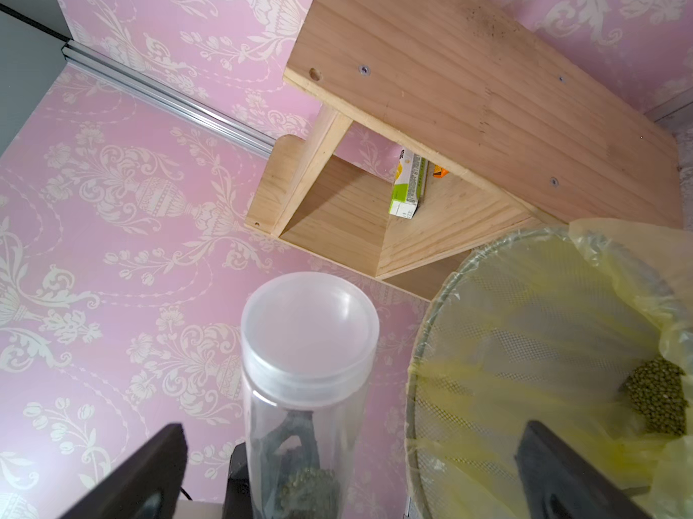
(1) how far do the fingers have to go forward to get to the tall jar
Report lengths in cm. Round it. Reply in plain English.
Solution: Along the gripper's pointing direction, the tall jar lies ahead of the fingertips by 3 centimetres.
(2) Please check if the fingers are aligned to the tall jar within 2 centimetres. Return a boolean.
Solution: False
